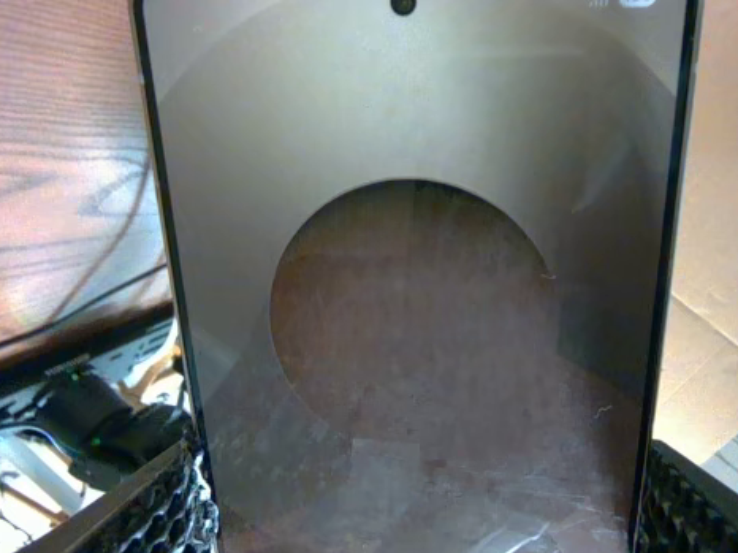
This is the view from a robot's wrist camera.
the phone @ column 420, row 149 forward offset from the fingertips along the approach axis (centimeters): 0.8
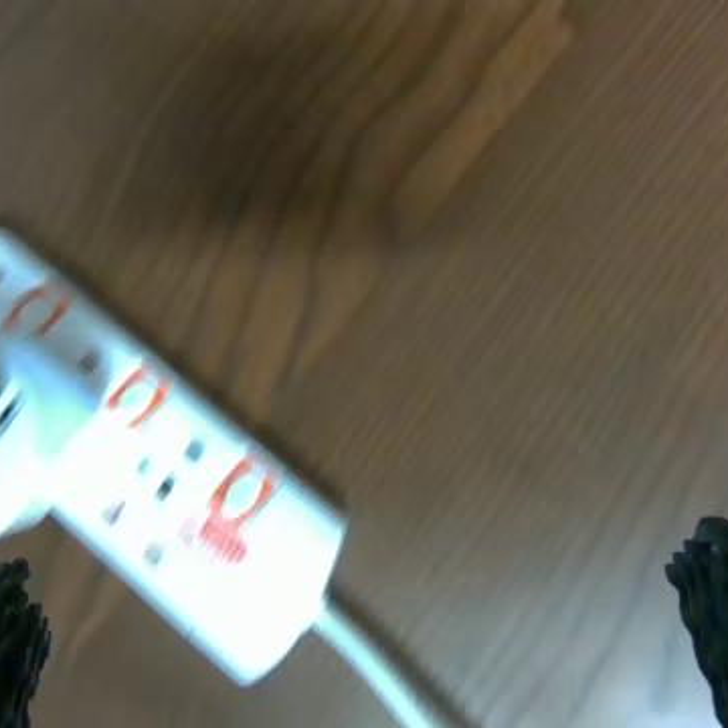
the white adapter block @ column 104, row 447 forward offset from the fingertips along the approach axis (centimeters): 13.8
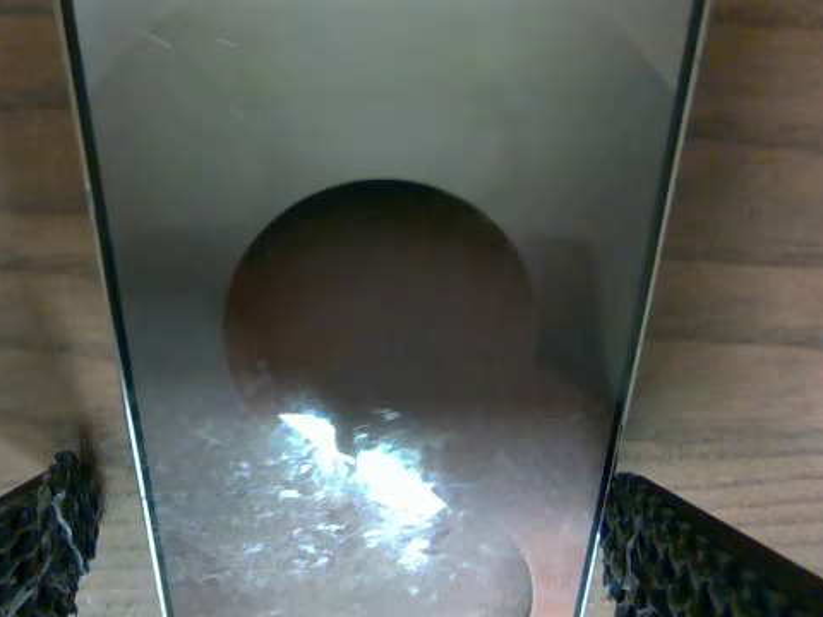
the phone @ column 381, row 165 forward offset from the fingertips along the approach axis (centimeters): 0.7
